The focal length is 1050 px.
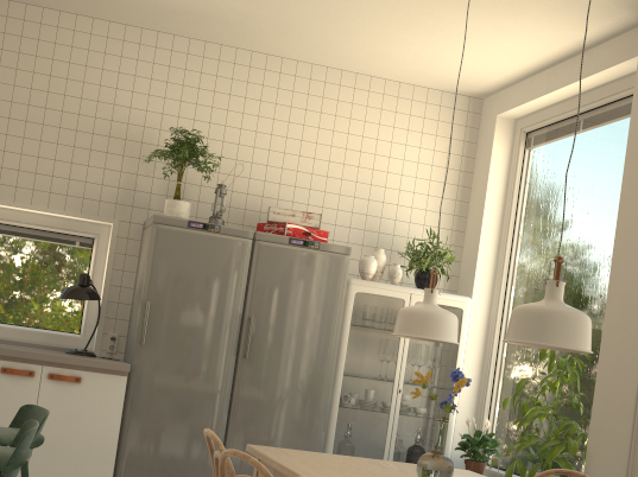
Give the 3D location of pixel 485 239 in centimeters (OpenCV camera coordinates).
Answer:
(103, 1, 657)

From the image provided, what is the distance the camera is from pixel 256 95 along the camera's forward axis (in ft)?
21.3

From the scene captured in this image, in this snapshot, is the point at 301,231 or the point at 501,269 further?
the point at 501,269

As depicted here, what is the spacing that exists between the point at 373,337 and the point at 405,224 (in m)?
0.91

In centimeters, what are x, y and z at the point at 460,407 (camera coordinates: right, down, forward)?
(87, 104, 645)

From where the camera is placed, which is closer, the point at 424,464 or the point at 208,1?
the point at 424,464

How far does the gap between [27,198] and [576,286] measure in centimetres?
312

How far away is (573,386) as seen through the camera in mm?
5166

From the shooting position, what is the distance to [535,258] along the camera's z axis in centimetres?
618

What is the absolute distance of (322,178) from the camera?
656 cm

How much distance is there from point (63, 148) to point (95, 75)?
18.7 inches

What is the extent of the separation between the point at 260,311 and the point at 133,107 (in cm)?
147

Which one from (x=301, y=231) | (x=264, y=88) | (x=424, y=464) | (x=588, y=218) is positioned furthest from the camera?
(x=264, y=88)

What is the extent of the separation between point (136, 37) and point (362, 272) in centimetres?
194

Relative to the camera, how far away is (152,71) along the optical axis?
6.32 meters

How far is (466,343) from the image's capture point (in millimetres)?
6483

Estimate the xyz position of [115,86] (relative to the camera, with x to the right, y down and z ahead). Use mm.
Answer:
(-1199, -897, 6253)

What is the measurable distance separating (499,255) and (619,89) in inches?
55.8

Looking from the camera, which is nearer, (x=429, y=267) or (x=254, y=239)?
(x=254, y=239)

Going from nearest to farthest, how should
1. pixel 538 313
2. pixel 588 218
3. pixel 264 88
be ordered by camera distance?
pixel 538 313, pixel 588 218, pixel 264 88

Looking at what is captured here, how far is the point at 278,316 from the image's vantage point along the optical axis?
19.3 feet

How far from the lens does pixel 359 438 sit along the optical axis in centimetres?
604

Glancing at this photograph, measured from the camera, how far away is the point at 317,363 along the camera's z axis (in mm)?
5935
